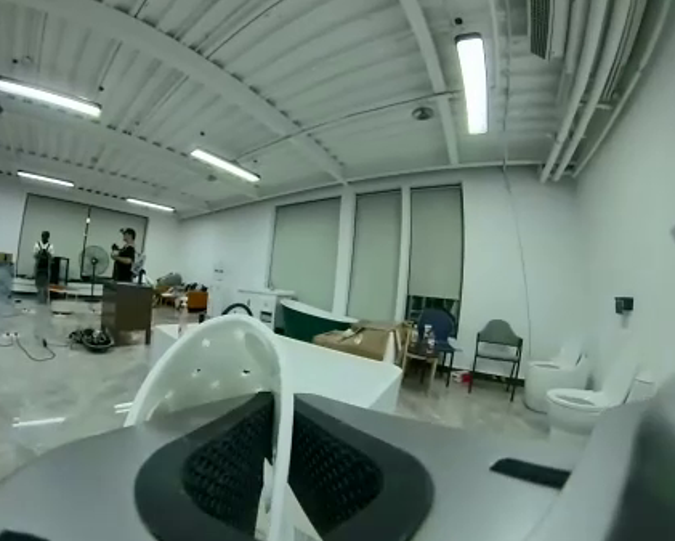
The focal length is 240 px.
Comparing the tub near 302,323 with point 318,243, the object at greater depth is point 318,243.
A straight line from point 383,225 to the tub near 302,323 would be 6.6 feet long.
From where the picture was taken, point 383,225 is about 13.1 feet away.
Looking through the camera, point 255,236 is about 16.6 feet away.
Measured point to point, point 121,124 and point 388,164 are 13.1 feet apart.
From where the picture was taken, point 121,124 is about 7.0 feet away.
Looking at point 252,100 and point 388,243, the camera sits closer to point 252,100.
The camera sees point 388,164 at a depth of 12.1 feet.
